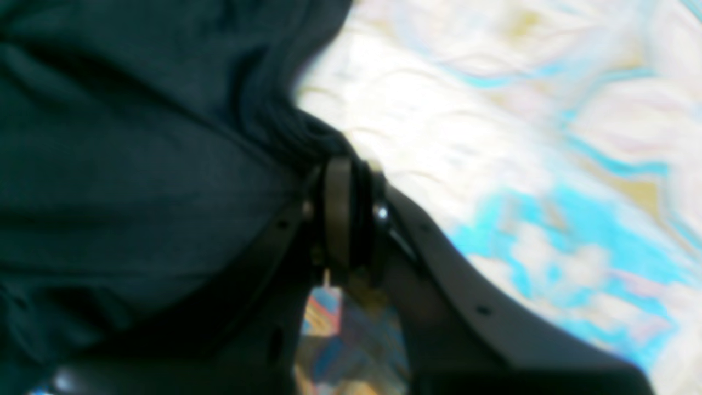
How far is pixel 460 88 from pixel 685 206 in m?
0.086

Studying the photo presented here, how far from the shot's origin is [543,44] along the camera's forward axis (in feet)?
0.359

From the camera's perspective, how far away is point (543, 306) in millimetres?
110

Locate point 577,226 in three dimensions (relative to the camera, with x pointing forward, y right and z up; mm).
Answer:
(108, 82, -10)

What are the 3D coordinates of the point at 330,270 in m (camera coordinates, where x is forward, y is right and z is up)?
(0.102, -0.006, -0.024)

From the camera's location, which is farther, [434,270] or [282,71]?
[282,71]

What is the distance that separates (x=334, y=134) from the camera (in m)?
0.122

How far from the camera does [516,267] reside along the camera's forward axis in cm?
11.2

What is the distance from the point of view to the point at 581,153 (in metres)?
0.107

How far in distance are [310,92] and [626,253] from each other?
5.12 inches

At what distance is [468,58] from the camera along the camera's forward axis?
0.376 feet

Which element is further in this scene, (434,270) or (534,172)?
(534,172)

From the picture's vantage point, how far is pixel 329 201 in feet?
0.310

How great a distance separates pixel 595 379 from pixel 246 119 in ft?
0.415

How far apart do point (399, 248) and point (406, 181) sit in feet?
0.151

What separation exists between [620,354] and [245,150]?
16.0 cm

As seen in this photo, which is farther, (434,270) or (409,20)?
(409,20)

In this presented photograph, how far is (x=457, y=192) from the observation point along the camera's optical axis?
0.380ft

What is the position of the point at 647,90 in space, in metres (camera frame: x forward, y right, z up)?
(0.103, 0.104, 0.037)

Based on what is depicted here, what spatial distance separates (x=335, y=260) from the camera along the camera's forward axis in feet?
0.323

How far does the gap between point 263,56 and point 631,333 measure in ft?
0.564
